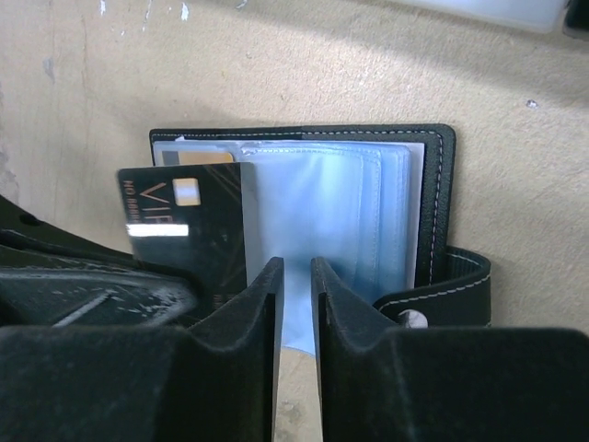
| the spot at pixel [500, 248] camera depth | 12 cm |
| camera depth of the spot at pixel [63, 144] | 27 cm |
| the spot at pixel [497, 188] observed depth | 11 cm |
